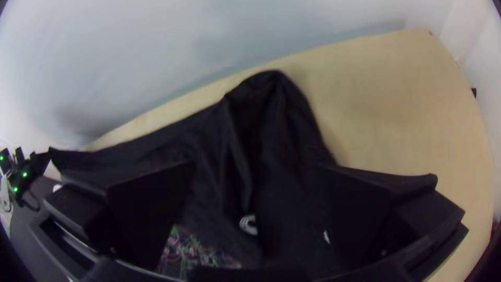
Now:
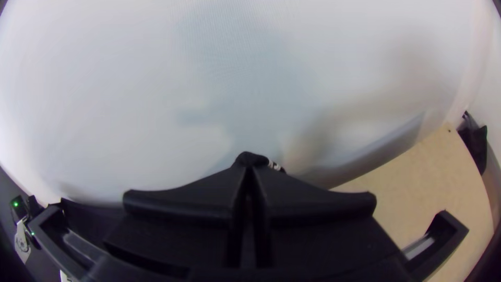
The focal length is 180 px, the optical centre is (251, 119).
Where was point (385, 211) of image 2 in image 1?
[364, 82]
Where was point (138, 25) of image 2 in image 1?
out of view
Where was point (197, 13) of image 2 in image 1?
out of view
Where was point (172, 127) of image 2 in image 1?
out of view
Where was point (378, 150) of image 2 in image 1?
[351, 34]
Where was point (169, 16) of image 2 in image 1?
out of view
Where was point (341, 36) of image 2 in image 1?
out of view
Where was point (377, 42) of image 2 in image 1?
out of view
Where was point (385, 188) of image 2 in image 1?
[361, 60]
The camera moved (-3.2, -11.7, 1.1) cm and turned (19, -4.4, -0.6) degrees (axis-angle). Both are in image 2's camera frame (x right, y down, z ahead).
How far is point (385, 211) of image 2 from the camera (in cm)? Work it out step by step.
Same point in image 1: (364, 82)
Lens distortion: too large to triangulate
Depth by eye ~ 18.0 cm
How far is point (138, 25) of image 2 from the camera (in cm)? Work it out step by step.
Same point in image 1: out of view, so can't triangulate
Depth by eye ~ 10.2 cm
